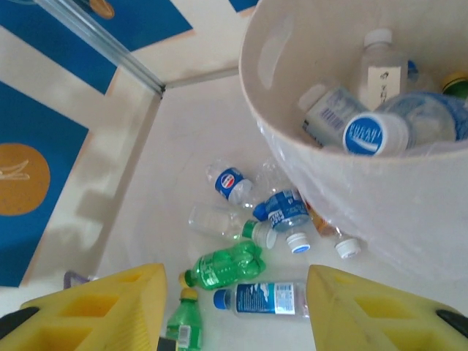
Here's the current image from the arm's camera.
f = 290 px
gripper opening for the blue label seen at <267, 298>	4 centimeters
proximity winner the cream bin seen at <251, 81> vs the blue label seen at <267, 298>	the cream bin
